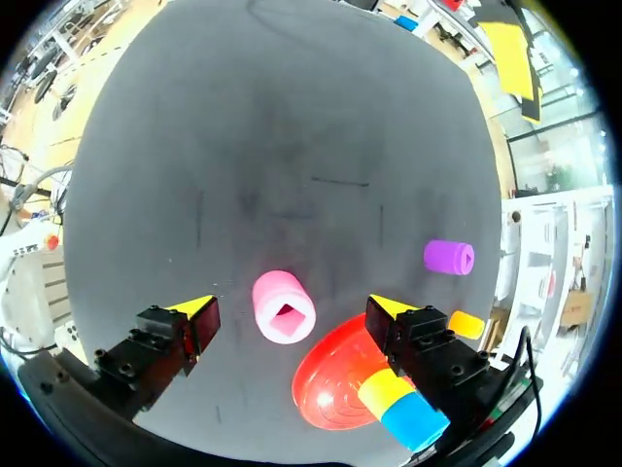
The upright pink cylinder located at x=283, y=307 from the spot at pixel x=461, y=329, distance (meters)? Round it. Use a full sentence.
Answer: The estimated distance from the spot at pixel x=461, y=329 to the upright pink cylinder located at x=283, y=307 is 0.26 m.
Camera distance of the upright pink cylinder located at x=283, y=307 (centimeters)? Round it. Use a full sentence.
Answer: The distance from the camera to the upright pink cylinder located at x=283, y=307 is 12 cm.
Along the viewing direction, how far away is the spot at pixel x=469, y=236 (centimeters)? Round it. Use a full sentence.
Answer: The distance from the camera to the spot at pixel x=469, y=236 is 21 cm.
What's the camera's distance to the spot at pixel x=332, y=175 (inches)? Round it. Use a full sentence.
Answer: The estimated depth of the spot at pixel x=332, y=175 from the camera is 7 in.
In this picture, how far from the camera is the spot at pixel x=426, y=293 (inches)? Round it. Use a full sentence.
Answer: The spot at pixel x=426, y=293 lies at roughly 8 in from the camera.
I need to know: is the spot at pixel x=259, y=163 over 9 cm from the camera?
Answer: yep
